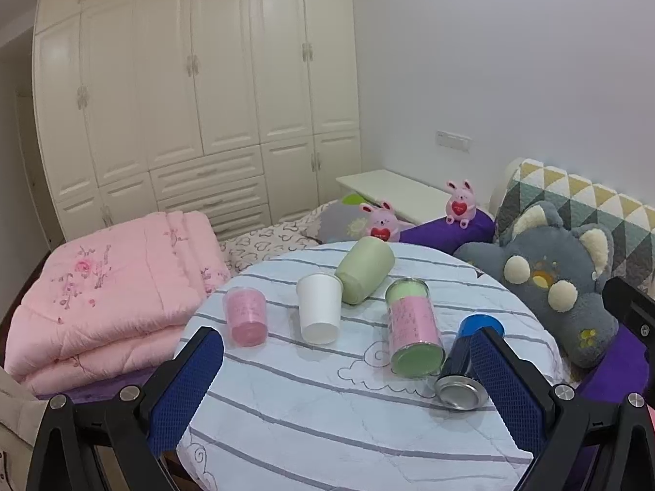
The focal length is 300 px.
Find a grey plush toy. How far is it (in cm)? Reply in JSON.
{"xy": [557, 268], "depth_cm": 72.1}
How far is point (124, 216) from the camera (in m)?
1.620
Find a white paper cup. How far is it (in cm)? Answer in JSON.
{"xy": [320, 290], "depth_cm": 41.8}
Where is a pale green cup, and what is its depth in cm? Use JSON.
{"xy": [368, 262], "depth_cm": 47.9}
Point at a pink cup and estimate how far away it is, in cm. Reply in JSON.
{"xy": [244, 303], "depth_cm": 40.1}
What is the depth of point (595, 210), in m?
0.724
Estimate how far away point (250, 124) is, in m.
1.833
